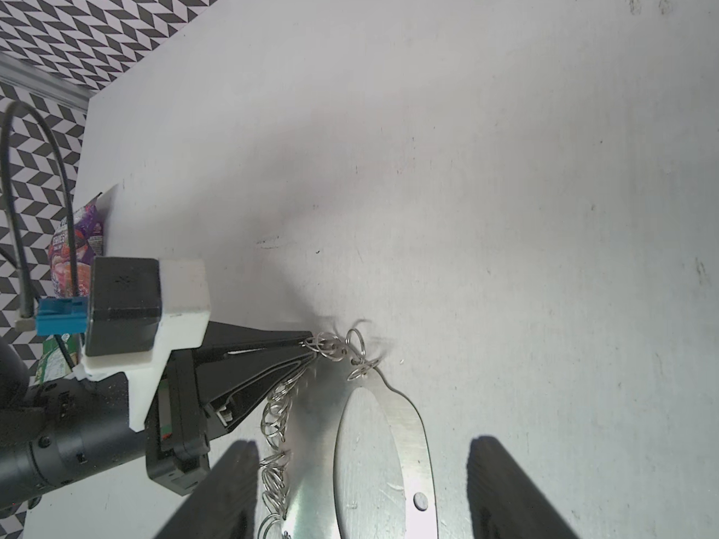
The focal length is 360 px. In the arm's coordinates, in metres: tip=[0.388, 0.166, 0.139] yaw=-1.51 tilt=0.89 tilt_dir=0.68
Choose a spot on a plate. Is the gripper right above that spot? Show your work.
Plate: at (415, 447)
Going straight down, the gripper lands at: (484, 392)
Offset right in the image ≈ -0.041 m
Offset up in the image ≈ -0.032 m
Image right, in the arm's axes = (cos(yaw), sin(yaw)) = (cos(-1.51), sin(-1.51)) = (0.061, -0.998)
Image up, in the arm's axes = (-sin(yaw), cos(yaw)) = (0.998, 0.061)
Move = offset right × image right + offset up × image up = -0.041 × (0.061, -0.998) + (-0.032) × (0.998, 0.061) = (-0.034, 0.039) m
Goal = tip + move = (0.388, 0.166) + (-0.034, 0.039) = (0.354, 0.205) m
Distance to move = √((-0.034)² + 0.039²) = 0.052 m
Lined up (within 0.02 m)? 0.052 ≥ 0.02, so no
